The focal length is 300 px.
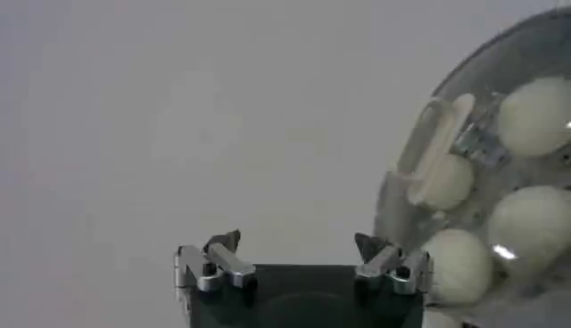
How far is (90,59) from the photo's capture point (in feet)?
1.78

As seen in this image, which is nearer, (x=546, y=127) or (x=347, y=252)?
(x=546, y=127)

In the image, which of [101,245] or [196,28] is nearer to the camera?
[196,28]

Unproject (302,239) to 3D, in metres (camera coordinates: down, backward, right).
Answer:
(0.166, -0.652, 0.043)

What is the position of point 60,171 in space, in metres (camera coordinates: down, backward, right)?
(0.015, -0.581, -0.444)

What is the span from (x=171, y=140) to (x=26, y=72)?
281 millimetres

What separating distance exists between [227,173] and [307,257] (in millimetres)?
260

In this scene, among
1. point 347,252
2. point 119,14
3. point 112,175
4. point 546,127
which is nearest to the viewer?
point 546,127

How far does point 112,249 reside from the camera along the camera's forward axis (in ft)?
2.06

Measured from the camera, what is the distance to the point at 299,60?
566 mm

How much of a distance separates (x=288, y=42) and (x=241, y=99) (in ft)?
0.46

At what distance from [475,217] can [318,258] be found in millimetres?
388

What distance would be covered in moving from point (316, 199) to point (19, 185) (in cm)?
59.8

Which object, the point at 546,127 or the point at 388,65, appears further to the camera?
the point at 388,65

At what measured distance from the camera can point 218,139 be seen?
592 millimetres

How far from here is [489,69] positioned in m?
0.33

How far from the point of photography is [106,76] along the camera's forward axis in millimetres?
552

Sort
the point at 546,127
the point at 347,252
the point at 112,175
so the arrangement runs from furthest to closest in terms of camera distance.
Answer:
the point at 347,252 → the point at 112,175 → the point at 546,127

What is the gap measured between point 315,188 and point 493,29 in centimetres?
46.8

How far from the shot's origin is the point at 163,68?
555 millimetres

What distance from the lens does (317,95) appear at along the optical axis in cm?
58.3

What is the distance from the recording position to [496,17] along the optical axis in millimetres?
565

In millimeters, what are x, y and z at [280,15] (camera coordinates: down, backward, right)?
(-277, -546, -5)
